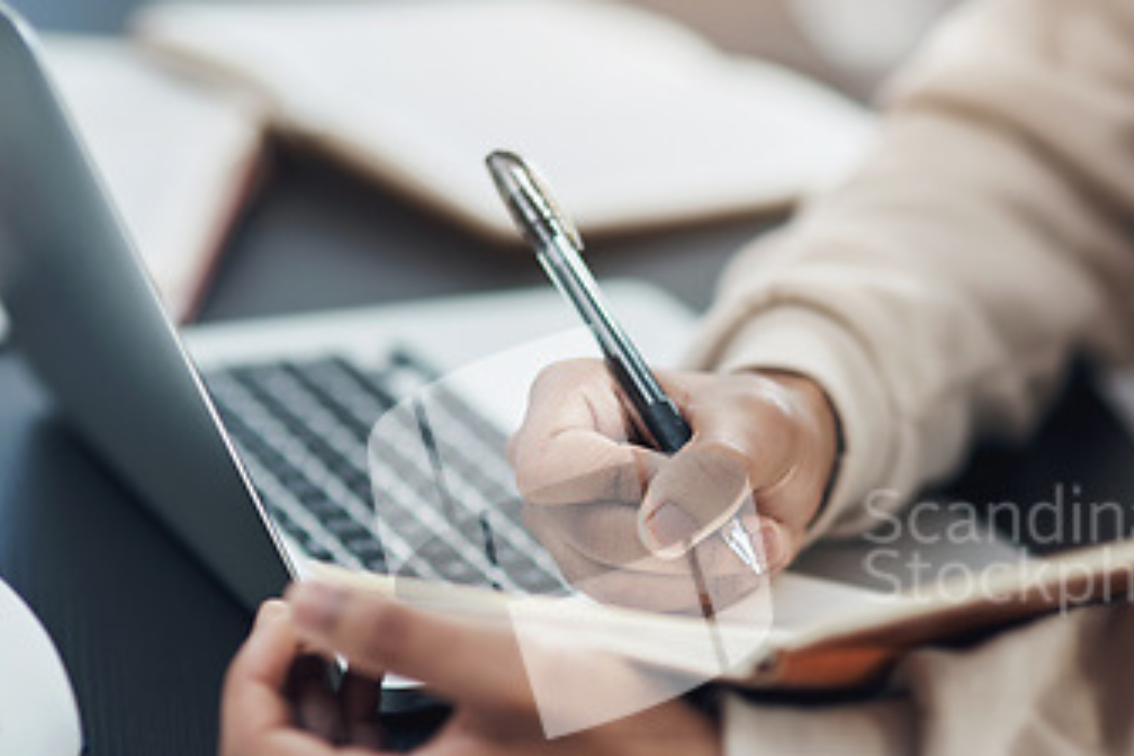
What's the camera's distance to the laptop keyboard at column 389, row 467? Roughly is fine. 605 mm.
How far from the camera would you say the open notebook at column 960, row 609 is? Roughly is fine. 503 mm.
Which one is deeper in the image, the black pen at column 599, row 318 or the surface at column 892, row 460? The surface at column 892, row 460.
